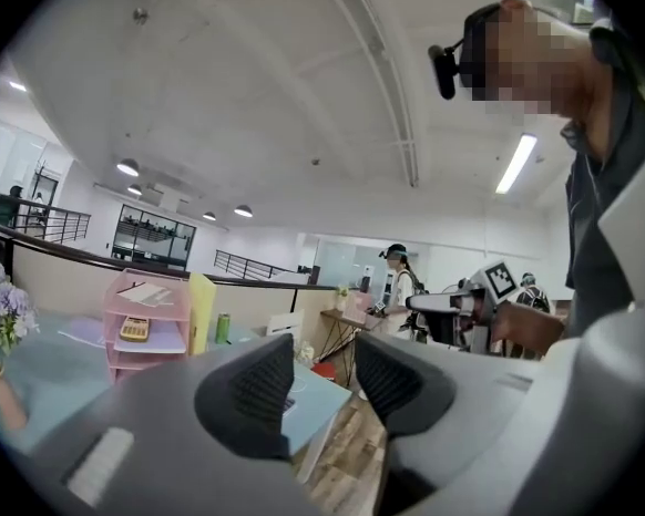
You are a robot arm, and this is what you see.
camera to the surface at <288, 105> longer than camera to the surface at <333, 141>?
Nope.

distance from camera to the surface at <182, 317>? Report lengths in centimetres. Digits only.
36

Find the real distance, not the image one, between the surface at <333, 141> and the surface at <431, 234>. Report lengths in centimetres. Digits only.
270

What's the distance from my viewpoint to the surface at <217, 231>? Report lengths in centimetres. Digits only.
652

